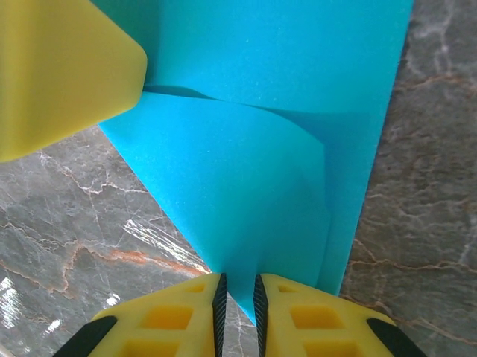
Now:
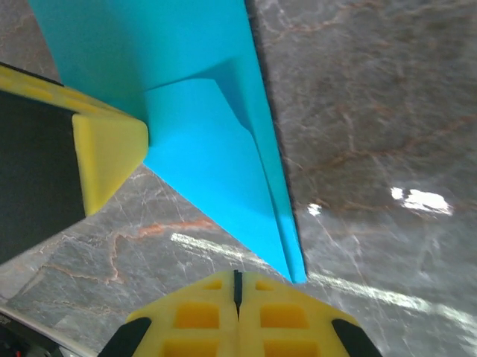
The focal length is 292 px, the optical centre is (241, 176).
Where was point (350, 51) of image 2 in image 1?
out of view
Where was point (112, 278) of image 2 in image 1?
[59, 289]
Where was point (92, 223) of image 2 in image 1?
[50, 222]
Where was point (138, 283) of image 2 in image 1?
[91, 306]
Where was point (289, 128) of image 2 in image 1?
[379, 206]
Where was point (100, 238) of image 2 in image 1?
[56, 242]
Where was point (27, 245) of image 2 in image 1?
moved
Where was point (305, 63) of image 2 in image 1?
[447, 133]
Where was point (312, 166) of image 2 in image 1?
[390, 261]
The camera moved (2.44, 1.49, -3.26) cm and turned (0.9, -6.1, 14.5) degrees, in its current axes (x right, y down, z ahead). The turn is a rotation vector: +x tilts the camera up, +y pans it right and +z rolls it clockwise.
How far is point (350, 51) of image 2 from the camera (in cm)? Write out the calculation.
In image 1: out of view, so can't triangulate
Estimated depth ≈ 8.0 cm
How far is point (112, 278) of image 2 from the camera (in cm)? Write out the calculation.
In image 1: (59, 289)
Lens distortion: small
Corrected for the turn = (59, 289) rotated by (-0.9, 6.1, -14.5) degrees = (130, 325)
Shift in y = 325 − 278 = 47 px
Pixels from centre = 325 − 176 = 149 px
Depth = (focal length × move down − pixels from centre × move ahead) / shift = (292 × 1.49 − 149 × (-3.26)) / 47 = (435.08 − (-485.74)) / 47 = 920.82 / 47 = 19.6 cm
